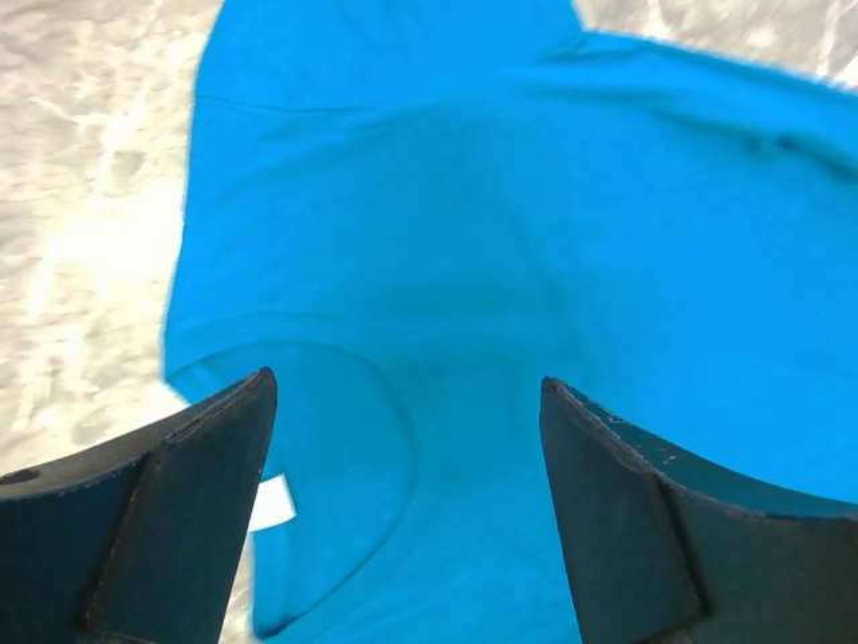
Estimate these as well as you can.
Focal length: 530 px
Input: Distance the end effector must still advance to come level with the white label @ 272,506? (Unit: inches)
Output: 0.9 inches.
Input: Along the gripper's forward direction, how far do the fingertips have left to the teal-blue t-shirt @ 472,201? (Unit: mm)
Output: 164 millimeters.
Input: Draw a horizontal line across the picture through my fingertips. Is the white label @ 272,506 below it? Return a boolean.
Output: True.
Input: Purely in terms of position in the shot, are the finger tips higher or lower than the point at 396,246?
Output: Lower.
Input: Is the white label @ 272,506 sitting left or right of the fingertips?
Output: Left.
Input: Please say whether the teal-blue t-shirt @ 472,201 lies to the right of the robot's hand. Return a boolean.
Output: True
